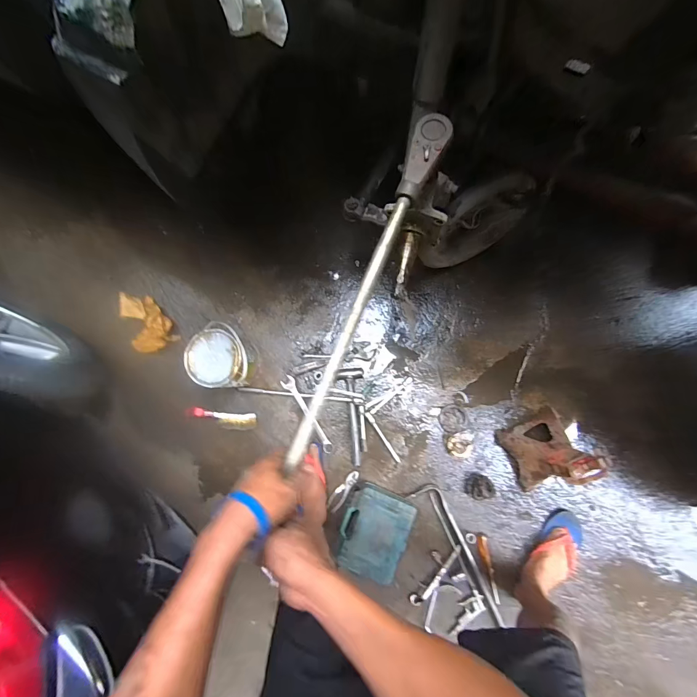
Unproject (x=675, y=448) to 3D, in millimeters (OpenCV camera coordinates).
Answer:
(969, 296, 1032)

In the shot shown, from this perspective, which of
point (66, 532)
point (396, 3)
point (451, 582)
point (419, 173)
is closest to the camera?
point (419, 173)

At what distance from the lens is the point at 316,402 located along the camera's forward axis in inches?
19.31

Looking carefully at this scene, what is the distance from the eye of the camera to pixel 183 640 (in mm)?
293

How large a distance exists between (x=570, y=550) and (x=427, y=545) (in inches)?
15.39

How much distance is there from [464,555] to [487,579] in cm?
9.2

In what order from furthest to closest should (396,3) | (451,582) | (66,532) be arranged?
(451,582), (66,532), (396,3)

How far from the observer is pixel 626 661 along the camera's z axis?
0.955 metres

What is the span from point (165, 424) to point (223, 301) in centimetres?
44.5

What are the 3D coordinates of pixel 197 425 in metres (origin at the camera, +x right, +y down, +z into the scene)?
(-0.486, 0.250, 1.126)

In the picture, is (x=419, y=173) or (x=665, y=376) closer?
(x=419, y=173)

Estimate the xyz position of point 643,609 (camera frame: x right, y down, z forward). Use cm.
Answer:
(81.6, 72.2, 96.5)

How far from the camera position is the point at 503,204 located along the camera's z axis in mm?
971

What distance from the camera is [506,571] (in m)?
1.007

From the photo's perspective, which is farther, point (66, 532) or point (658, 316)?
point (658, 316)

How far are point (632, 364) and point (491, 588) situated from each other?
794 mm

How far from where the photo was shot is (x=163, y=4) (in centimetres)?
48.3

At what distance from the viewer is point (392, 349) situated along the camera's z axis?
1115 mm

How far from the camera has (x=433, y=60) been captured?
21.36 inches

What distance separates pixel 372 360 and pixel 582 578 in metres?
0.854

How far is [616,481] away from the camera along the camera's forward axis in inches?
39.58

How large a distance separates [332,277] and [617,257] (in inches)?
33.87
